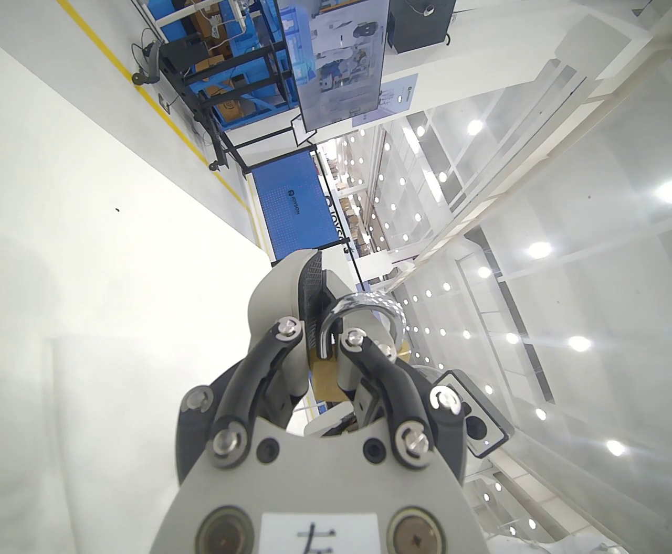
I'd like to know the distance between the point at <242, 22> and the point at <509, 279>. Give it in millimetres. Just about 6164 millimetres.
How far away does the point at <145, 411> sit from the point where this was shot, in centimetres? Somewhere near 21.1 centimetres.
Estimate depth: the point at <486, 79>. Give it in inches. Estimated at 114.9 inches.
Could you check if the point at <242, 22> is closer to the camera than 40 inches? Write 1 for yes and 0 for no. 0
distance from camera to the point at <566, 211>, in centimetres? Roughly 395.8 centimetres from the viewpoint.
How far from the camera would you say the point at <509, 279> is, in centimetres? Maybe 530.4 centimetres.
